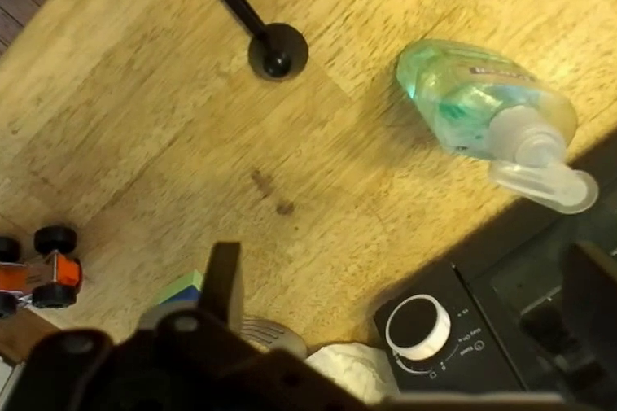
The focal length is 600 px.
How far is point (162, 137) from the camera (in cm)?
40.6
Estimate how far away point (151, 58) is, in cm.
38.1
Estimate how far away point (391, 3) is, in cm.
37.1
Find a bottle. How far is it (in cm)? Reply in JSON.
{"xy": [501, 120], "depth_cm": 27.5}
